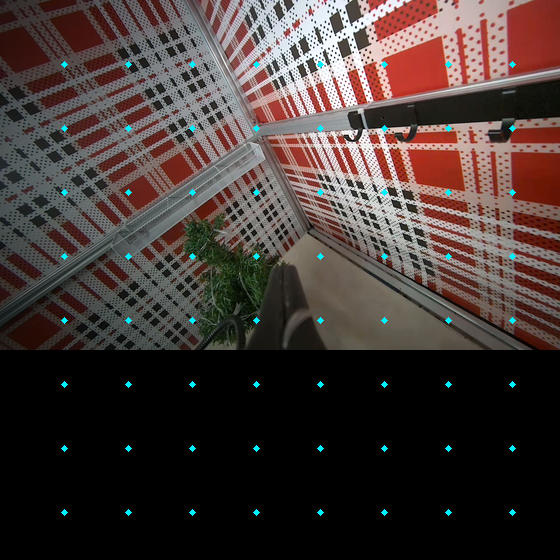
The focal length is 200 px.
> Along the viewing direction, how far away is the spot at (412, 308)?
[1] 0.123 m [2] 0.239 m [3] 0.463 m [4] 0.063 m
3
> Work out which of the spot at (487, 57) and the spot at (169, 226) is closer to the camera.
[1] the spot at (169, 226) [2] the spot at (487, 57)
2
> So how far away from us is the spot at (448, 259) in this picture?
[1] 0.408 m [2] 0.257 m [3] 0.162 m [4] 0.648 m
1
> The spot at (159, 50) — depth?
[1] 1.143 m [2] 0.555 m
2
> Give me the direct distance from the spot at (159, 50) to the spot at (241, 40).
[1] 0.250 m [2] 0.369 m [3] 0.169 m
1
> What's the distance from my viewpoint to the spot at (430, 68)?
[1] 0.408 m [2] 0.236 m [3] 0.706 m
2
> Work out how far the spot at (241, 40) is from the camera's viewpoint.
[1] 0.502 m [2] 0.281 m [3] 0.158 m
1
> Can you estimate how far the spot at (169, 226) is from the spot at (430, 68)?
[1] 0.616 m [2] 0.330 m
1
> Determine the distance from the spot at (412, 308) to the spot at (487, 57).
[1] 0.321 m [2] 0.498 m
2
